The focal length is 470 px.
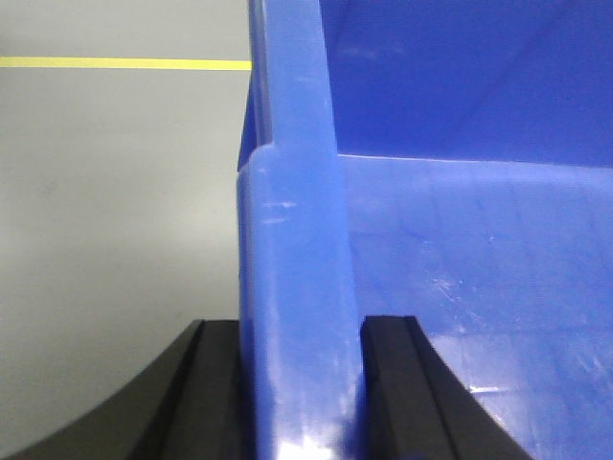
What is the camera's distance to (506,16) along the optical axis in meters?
0.223

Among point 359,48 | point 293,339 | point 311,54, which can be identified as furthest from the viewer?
point 359,48

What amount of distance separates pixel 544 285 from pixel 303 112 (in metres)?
0.277

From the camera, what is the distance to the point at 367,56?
237 millimetres

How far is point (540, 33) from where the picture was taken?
0.235 metres

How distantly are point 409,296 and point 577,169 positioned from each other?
179mm

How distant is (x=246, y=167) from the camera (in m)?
0.093

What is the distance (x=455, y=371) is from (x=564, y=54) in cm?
18.5

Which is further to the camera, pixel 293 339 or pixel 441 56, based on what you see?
pixel 441 56

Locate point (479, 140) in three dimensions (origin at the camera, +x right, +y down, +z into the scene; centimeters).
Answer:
(12.5, -4.6, 31.7)

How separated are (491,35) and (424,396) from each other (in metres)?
0.206

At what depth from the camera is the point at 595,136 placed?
326 millimetres

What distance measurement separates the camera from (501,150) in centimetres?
33.0

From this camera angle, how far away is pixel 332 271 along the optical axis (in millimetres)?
84

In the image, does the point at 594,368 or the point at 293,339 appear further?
the point at 594,368

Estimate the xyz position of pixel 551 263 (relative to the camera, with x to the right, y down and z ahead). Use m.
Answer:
(0.174, 0.037, 0.320)

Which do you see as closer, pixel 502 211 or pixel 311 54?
pixel 311 54

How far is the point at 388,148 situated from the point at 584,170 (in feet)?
0.528

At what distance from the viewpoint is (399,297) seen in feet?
0.944

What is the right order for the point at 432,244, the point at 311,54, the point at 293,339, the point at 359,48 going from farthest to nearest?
the point at 432,244 > the point at 359,48 > the point at 311,54 > the point at 293,339

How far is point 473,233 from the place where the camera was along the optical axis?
1.031 ft

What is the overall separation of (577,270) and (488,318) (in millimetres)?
84

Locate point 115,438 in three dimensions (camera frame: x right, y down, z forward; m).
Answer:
(-0.025, 0.032, 0.067)
